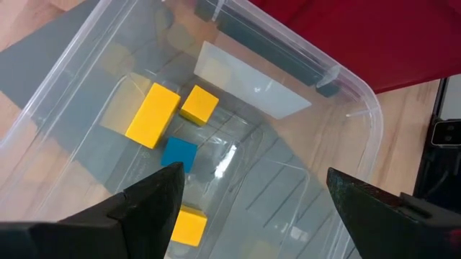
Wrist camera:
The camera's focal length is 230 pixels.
Input: With a gradient filter shading the upper part of the frame, which of the blue cube @ (177,152) or the yellow cube @ (198,106) receives heavier shading?
Output: the yellow cube
Input: To drag the yellow bar @ (153,114) toward the centre of the photo, which way should it be pulled, right or left?
Output: right
